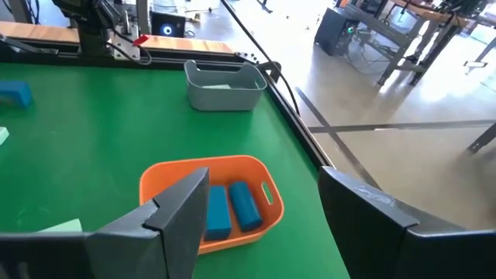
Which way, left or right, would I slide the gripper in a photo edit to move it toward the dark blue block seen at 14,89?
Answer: left
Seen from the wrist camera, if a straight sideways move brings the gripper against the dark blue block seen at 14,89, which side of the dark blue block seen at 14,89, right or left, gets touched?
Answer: right
